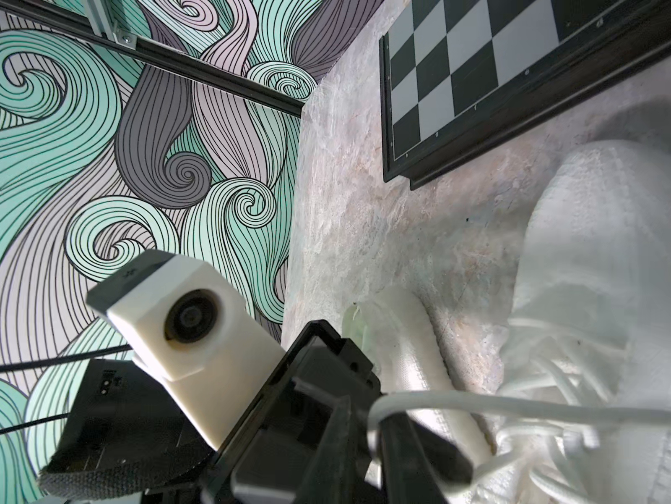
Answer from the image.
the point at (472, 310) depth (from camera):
0.224 m
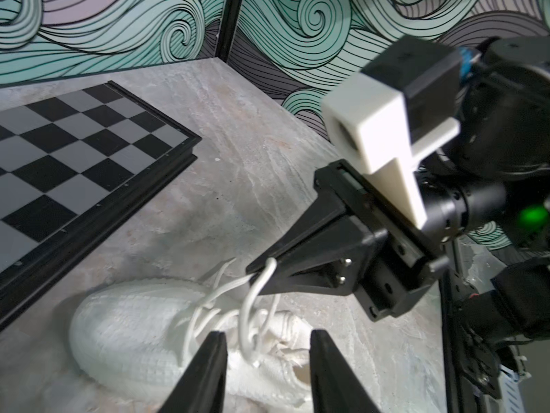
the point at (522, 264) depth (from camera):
0.351 m
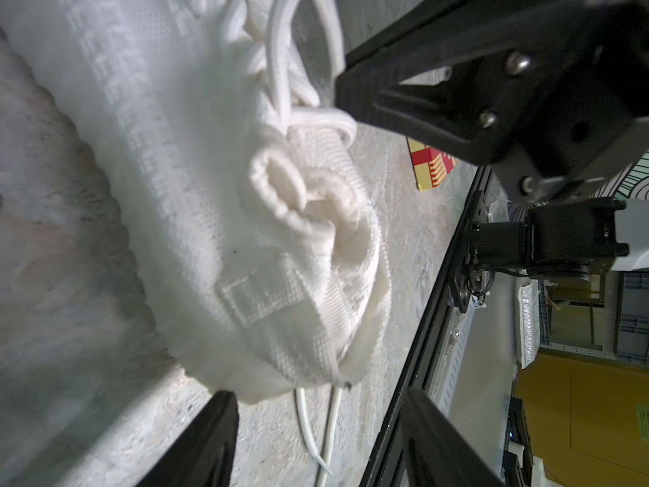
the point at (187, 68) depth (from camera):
0.078 m
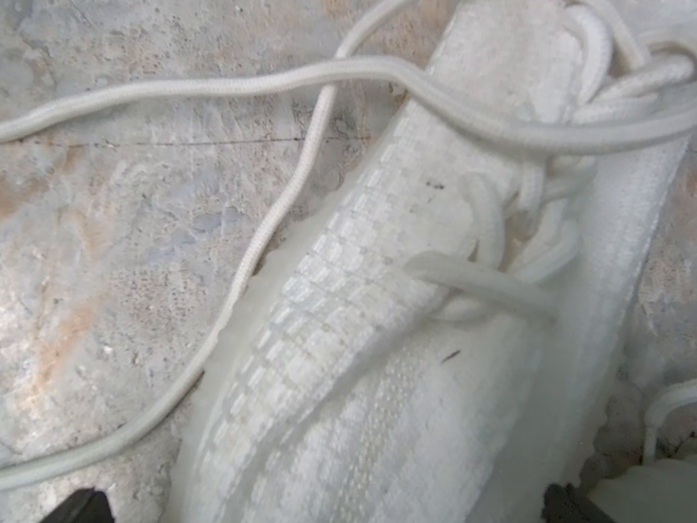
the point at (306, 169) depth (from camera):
0.143 m
